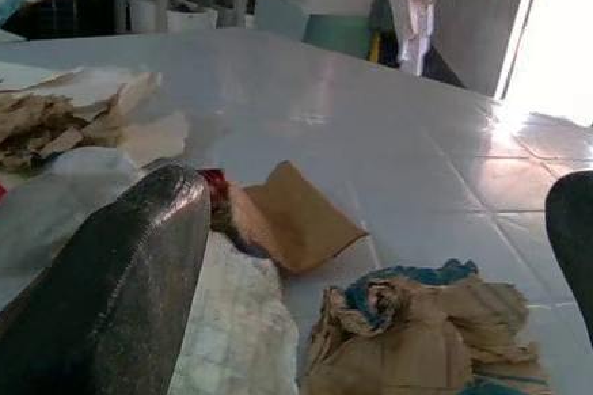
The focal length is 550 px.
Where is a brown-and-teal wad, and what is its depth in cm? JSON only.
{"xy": [422, 369], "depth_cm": 20.6}
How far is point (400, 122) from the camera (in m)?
0.620
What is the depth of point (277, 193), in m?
0.368
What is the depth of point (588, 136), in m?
0.703
